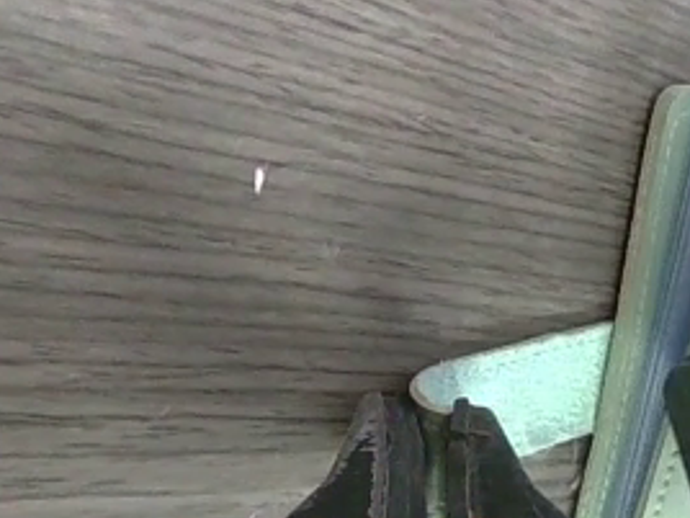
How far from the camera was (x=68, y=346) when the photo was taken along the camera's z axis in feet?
0.398

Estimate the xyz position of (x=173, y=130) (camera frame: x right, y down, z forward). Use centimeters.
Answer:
(-1.9, -1.5, 12.0)

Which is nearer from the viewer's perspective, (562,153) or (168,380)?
(168,380)

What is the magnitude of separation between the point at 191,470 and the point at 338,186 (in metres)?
0.042

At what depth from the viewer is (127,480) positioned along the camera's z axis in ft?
0.432

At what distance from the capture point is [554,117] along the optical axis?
151 mm

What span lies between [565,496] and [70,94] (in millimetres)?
119

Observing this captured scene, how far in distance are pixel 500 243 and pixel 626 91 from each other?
0.106ft

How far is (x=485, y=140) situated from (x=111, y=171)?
0.055 meters

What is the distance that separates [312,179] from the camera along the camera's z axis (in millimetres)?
132

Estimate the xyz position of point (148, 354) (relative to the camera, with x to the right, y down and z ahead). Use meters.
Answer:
(-0.024, 0.012, 0.127)

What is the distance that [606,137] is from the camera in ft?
0.522

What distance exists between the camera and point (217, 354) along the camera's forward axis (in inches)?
5.24

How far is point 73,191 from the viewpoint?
11.6 cm

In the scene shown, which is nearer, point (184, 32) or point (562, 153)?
point (184, 32)

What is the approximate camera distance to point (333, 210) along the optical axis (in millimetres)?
135

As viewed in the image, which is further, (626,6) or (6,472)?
(626,6)

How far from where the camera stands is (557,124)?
0.499 ft

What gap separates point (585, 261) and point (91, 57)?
0.089 m

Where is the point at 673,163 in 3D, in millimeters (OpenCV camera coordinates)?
(53, -15, 160)

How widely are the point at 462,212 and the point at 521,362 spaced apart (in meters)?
0.030
